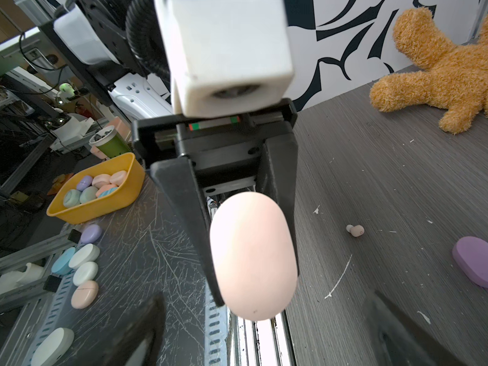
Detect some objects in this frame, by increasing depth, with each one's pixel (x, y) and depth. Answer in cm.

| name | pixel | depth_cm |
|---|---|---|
| white oval soap | [254, 258] | 10.0 |
| small pink object | [356, 231] | 34.6 |
| white oval soap | [54, 346] | 37.1 |
| small pink object | [85, 293] | 42.4 |
| blue oval soap | [60, 267] | 48.4 |
| purple oval soap | [91, 233] | 53.6 |
| yellow plastic basket | [126, 193] | 56.0 |
| small pink object | [118, 178] | 62.9 |
| small pink object | [100, 180] | 63.1 |
| purple oval soap | [86, 181] | 63.6 |
| green can | [112, 145] | 69.2 |

